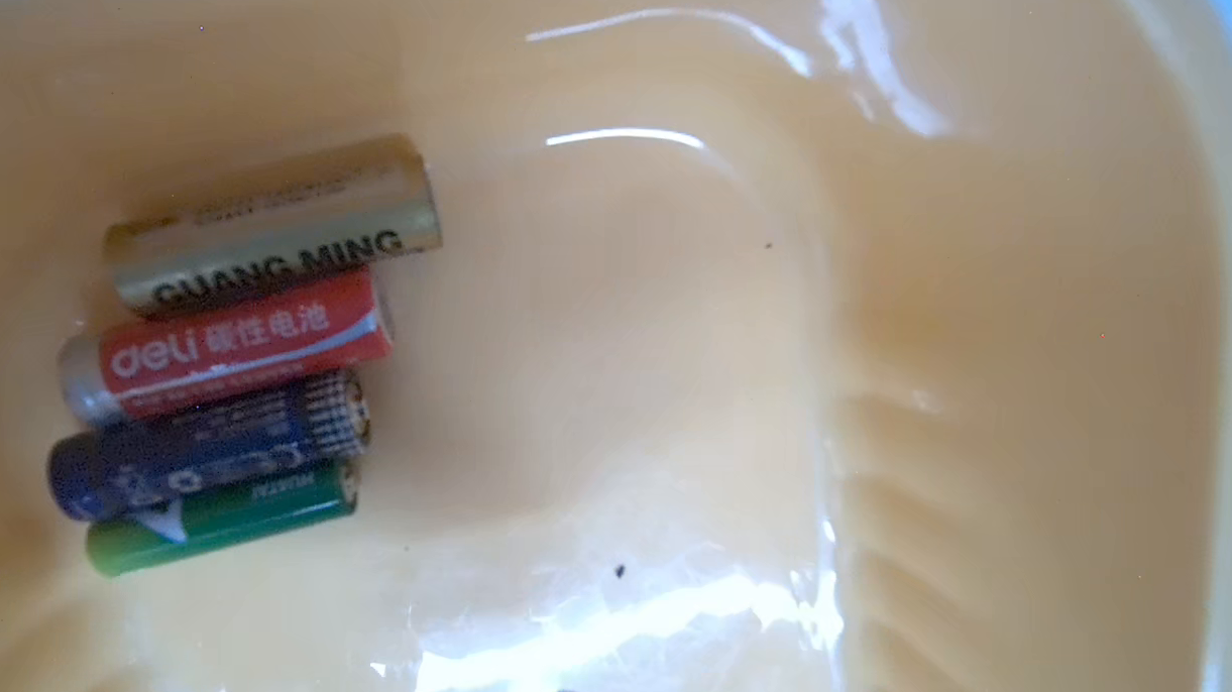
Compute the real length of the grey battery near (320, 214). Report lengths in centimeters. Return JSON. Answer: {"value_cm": 4.8}
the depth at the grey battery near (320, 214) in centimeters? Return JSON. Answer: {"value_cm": 10.1}
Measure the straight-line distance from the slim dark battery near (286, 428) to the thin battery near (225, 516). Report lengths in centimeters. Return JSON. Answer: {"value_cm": 1.9}
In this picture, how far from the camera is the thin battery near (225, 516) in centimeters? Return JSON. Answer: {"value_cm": 11.2}
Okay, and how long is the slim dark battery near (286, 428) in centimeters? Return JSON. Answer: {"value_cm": 4.9}
